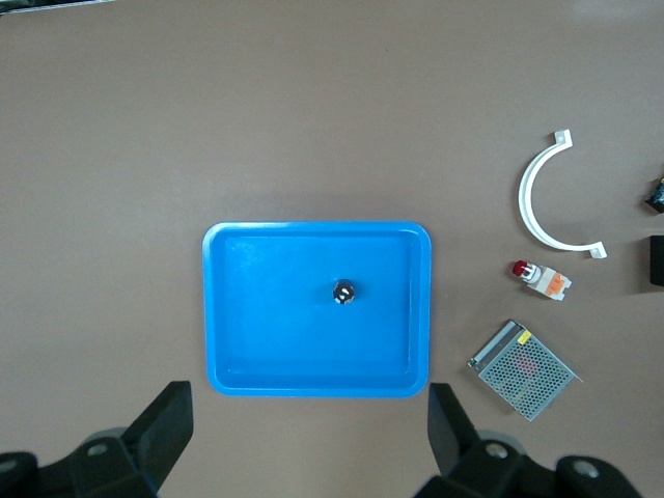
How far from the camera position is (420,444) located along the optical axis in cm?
63.9

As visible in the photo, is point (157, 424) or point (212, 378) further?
point (212, 378)

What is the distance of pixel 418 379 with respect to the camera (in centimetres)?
60.2

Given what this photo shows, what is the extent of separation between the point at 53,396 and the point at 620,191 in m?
0.940

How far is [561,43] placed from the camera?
584 millimetres

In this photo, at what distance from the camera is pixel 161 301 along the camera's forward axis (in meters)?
0.622

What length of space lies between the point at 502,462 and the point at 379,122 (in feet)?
1.822

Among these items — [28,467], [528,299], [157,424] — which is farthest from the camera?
[528,299]

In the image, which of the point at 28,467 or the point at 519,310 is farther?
the point at 519,310

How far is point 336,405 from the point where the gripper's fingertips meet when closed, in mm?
503

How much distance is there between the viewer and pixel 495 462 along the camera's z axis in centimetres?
10.0

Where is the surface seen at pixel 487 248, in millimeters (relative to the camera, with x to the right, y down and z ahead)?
(231, -8, 612)

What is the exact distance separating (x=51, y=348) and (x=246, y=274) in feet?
1.096

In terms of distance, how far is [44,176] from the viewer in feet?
1.989

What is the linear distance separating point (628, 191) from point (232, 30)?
638 millimetres

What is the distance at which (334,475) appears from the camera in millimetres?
644

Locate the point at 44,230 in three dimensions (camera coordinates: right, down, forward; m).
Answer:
(-0.448, -0.035, 0.614)

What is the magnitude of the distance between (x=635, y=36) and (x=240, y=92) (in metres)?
0.584

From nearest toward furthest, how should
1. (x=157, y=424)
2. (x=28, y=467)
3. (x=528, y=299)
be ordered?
(x=28, y=467), (x=157, y=424), (x=528, y=299)

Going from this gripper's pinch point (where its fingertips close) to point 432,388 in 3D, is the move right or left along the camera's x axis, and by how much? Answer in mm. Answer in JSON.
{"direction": "right", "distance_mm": 45}

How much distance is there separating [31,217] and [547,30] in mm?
823

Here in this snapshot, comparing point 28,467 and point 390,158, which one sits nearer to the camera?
point 28,467

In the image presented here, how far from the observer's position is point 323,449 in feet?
2.102

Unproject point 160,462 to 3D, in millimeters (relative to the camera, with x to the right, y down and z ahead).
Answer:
(-55, 65, 125)

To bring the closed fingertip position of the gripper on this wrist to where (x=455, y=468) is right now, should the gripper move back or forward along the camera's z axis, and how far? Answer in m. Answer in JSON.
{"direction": "back", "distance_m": 0.066}

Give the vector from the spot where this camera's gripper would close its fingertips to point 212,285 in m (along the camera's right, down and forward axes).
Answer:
(-0.172, -0.014, 0.429)

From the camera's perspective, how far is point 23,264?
61.8 centimetres
